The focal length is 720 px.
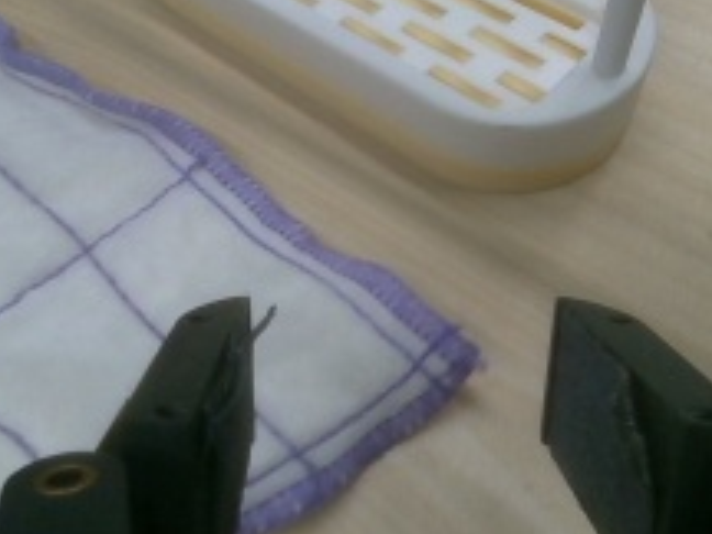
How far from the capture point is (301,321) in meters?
0.167

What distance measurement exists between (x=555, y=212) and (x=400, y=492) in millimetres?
78

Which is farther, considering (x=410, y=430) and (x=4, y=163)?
(x=4, y=163)

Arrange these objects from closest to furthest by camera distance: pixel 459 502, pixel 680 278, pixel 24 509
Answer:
1. pixel 24 509
2. pixel 459 502
3. pixel 680 278

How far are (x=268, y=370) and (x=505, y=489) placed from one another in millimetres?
57

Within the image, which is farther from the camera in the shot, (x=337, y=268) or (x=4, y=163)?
(x=4, y=163)

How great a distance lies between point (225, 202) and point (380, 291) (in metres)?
0.049

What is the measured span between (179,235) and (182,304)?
0.020m

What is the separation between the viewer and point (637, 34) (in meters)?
0.168

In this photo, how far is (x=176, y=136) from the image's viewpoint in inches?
7.86

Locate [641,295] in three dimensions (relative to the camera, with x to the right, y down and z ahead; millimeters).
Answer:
(64, 6, 164)

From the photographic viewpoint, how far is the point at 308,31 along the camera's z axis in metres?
0.182

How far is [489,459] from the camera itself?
0.482ft

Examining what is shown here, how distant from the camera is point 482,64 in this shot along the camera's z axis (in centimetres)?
18.8

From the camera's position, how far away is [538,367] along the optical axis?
156 millimetres

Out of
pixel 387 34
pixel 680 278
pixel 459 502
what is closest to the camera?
pixel 459 502

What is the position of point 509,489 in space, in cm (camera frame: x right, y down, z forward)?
(3.1, 4.5, 14.3)

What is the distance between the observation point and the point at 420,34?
195 millimetres

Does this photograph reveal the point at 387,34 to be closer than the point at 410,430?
No

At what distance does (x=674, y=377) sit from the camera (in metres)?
0.077

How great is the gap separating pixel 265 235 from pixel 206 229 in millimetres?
16

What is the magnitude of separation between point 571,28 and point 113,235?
131 millimetres

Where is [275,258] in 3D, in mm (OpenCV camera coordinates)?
(-20, -2, 176)
